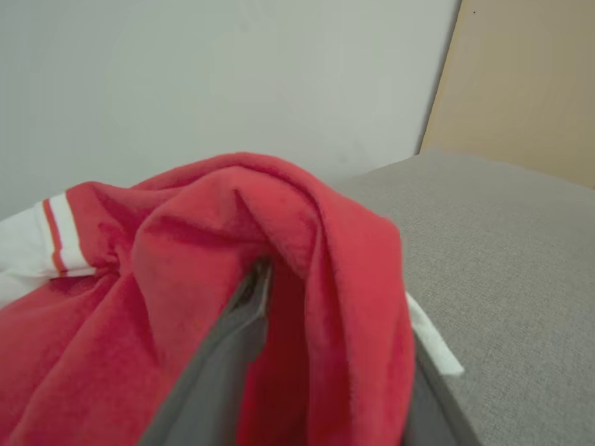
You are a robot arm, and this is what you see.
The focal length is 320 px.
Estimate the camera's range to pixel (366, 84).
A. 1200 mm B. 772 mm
B. 772 mm
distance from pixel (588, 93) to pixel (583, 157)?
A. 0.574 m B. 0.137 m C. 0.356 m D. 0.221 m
B. 0.137 m
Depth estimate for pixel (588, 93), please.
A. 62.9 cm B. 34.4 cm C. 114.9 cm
A. 62.9 cm
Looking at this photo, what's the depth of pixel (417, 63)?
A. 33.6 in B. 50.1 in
A. 33.6 in
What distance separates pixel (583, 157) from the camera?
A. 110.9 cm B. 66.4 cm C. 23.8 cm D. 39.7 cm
B. 66.4 cm
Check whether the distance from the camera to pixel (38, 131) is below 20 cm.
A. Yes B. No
B. No
